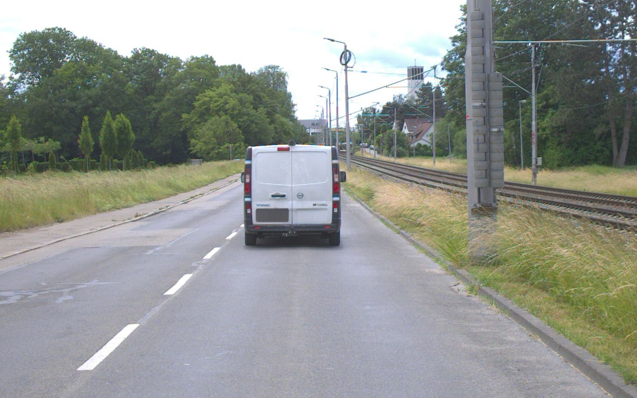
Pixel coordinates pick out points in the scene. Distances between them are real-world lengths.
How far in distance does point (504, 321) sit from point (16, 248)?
15506 millimetres

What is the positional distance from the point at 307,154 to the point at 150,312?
9979 mm

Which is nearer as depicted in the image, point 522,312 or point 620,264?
point 620,264

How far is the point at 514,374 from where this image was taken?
10006 mm

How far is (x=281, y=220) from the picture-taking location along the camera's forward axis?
24.0 m

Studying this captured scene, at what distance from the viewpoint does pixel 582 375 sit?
9811 millimetres

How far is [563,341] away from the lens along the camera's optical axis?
11179 millimetres

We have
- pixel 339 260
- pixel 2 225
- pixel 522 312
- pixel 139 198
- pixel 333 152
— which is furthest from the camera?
pixel 139 198

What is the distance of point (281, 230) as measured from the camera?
23950 mm

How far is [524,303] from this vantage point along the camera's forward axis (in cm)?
1382

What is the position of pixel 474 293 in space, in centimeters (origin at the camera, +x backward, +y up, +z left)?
(-1636, -117, -194)

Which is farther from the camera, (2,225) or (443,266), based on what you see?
(2,225)

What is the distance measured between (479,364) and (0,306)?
704 centimetres

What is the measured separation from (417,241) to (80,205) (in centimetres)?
1710

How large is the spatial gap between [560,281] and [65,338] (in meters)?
5.01

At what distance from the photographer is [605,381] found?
9.17 meters

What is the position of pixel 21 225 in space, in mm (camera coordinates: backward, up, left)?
(-33164, -664, 7473)

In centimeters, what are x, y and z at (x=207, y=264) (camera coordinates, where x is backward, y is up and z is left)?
(-2150, -106, 181)

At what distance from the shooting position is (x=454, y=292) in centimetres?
1664

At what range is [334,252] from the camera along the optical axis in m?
24.6

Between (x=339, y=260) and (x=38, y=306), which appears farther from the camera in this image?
(x=339, y=260)

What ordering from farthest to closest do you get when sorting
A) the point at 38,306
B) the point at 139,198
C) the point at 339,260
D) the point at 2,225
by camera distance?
the point at 139,198, the point at 2,225, the point at 339,260, the point at 38,306

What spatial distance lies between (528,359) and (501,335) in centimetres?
150
